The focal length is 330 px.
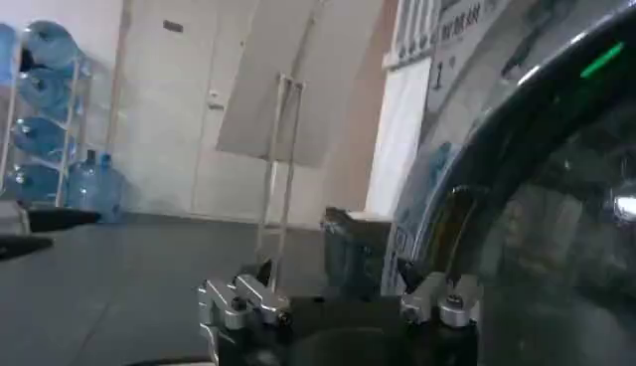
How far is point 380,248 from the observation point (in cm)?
135.3

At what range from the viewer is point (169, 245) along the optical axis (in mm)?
2017

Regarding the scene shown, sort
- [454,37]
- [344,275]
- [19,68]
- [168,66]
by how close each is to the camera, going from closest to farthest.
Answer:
[454,37], [344,275], [19,68], [168,66]

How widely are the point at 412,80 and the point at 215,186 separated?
6.735 ft

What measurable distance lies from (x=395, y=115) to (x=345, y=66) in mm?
578

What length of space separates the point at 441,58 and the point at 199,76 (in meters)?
3.072

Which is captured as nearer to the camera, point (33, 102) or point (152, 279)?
point (152, 279)

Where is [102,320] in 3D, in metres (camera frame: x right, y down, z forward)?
(-0.688, 0.411, 1.022)

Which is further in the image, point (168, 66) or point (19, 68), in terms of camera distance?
point (168, 66)

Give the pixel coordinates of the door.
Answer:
(556, 209)

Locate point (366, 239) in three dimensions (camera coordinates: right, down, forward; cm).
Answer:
(18.7, 20.8, 138.6)

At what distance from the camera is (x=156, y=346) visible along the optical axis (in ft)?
3.056

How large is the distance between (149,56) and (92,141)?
0.879 m

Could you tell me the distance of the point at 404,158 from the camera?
1867 mm

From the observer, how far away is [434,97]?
41.0cm

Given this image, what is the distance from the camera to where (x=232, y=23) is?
310.7 cm

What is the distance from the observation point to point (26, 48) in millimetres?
2228

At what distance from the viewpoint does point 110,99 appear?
2.758 metres
